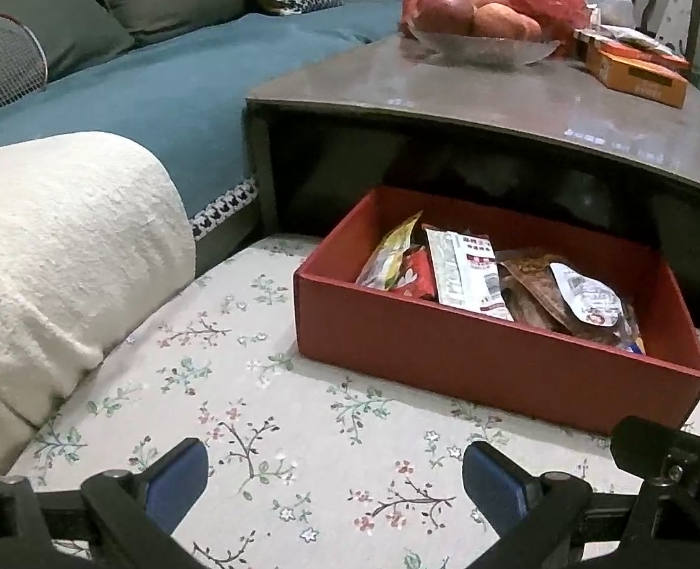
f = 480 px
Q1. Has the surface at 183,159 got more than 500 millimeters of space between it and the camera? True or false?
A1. false

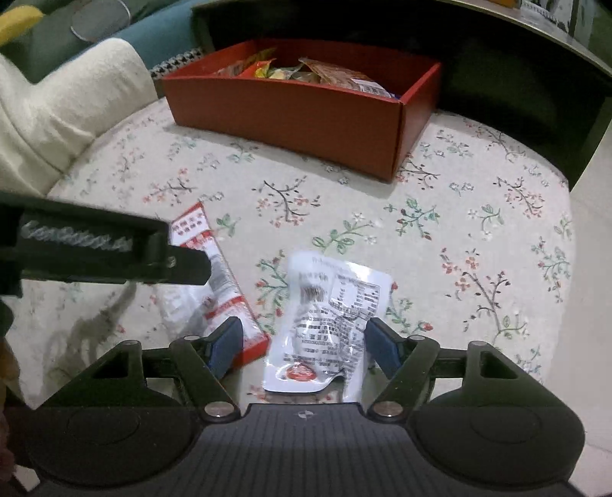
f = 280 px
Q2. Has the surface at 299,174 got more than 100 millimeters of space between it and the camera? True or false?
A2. true

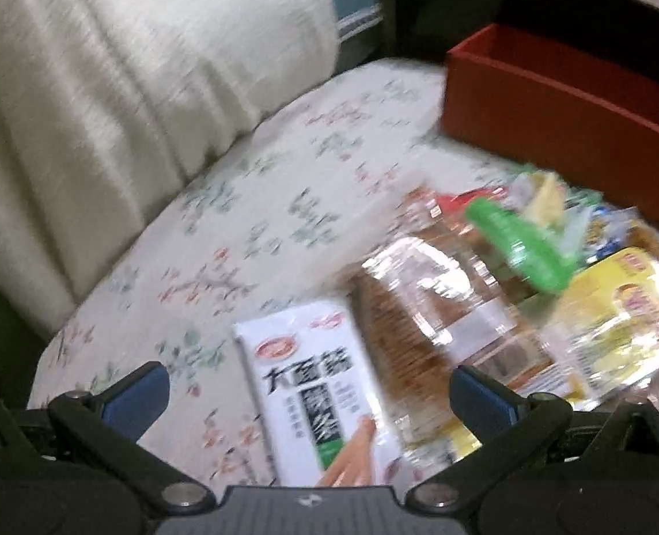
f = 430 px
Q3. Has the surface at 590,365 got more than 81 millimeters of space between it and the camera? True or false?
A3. true

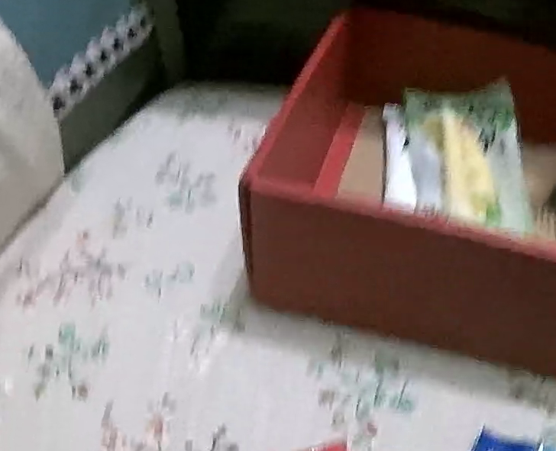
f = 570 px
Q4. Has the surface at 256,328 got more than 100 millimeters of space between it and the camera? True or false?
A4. true

